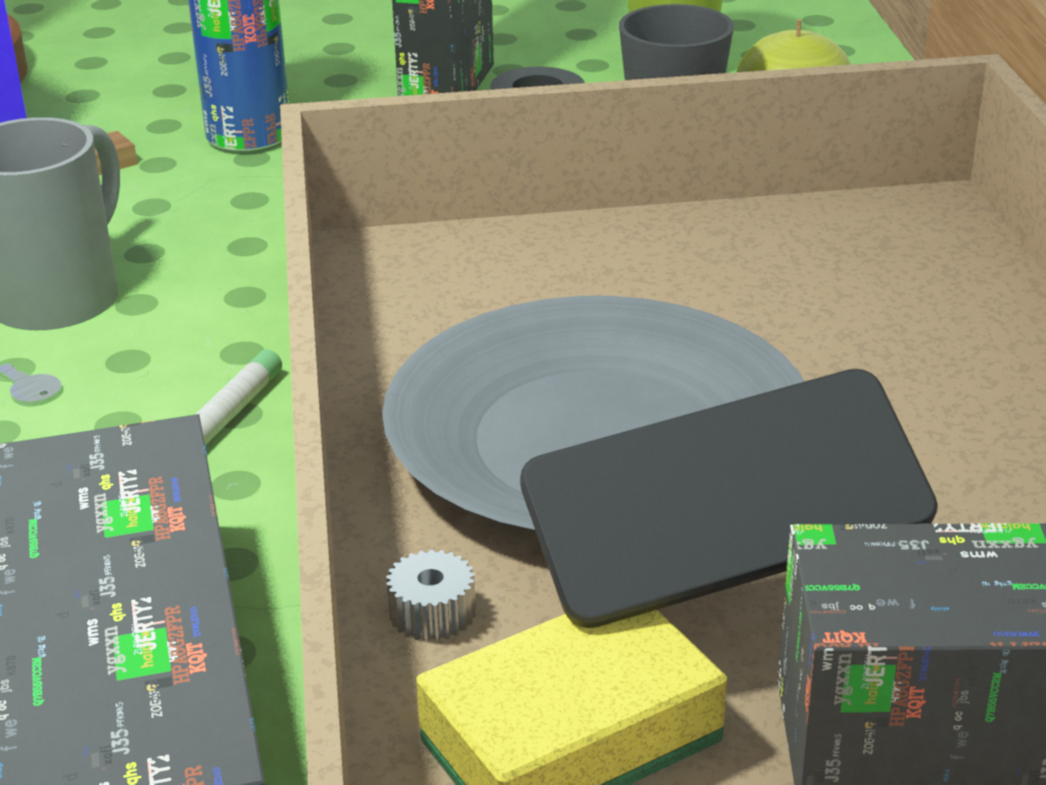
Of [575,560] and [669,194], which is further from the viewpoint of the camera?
[669,194]

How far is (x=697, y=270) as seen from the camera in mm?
920

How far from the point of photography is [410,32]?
1.07 m

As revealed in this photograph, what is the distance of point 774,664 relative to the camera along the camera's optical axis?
2.175ft

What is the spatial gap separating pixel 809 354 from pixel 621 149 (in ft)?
0.61

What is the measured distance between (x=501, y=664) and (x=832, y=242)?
41.0 cm

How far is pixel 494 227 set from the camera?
0.97 m

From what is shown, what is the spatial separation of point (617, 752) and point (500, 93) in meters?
0.45

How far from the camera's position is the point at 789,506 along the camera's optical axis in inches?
25.62

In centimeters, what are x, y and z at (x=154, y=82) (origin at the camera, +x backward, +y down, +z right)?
(-115.3, -20.6, -24.4)

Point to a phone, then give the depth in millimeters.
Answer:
(718, 494), 653 millimeters

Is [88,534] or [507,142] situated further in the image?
[507,142]

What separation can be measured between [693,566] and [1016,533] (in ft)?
0.38

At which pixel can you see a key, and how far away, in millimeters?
(31, 386), 836 millimeters

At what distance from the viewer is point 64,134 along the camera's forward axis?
2.931 feet

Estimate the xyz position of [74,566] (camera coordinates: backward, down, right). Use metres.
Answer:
(-0.631, 0.063, -0.163)

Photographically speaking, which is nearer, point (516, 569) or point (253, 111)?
point (516, 569)

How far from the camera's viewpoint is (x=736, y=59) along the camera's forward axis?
1.17 metres

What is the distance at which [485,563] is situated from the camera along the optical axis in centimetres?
71.7
